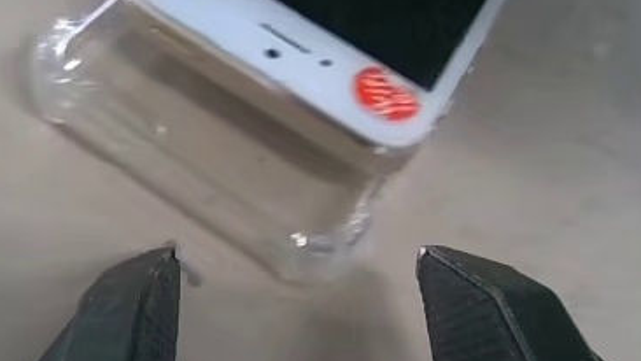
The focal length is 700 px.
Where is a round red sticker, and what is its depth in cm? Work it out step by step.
Position in the image: (380, 95)
Edges: (356, 75), (411, 117)
Size in the image = sqrt((411 - 356)^2 + (117 - 75)^2) = 69 px
Real size: about 1.1 cm
Distance = focal length * real size / size in the image = 700 * 1.1 / 69 = 11.2 cm
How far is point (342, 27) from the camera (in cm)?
12.1
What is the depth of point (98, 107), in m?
0.117
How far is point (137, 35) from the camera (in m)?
0.126
